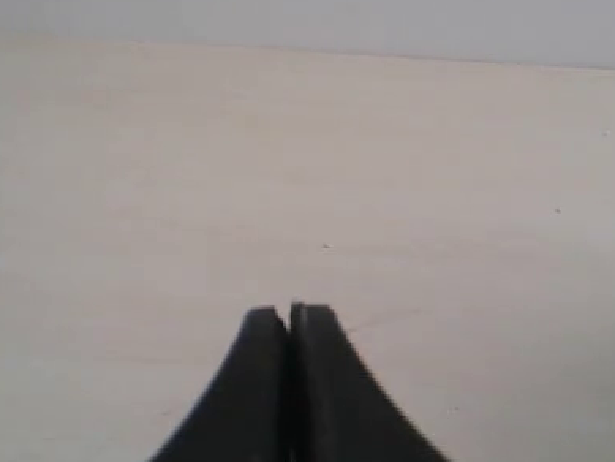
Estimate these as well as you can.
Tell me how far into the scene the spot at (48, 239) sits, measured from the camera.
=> 44.6 cm
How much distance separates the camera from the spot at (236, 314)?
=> 40.5 cm
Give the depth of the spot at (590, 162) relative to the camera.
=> 54.1 cm
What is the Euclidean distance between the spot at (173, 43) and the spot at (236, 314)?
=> 35.2 cm
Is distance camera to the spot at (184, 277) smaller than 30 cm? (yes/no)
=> No
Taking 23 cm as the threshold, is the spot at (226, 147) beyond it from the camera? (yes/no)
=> Yes
